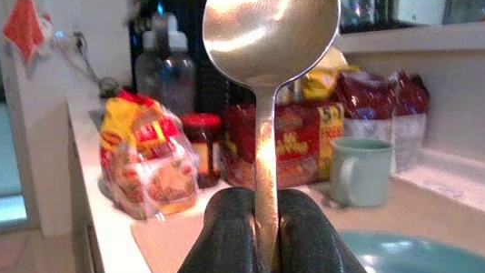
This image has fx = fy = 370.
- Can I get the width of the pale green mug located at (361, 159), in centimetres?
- about 7.3cm
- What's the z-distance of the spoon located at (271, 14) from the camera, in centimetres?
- about 13.2cm
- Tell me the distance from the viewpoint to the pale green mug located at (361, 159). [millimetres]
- about 453mm
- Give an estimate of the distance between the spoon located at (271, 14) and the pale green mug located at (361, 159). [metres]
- about 0.355m
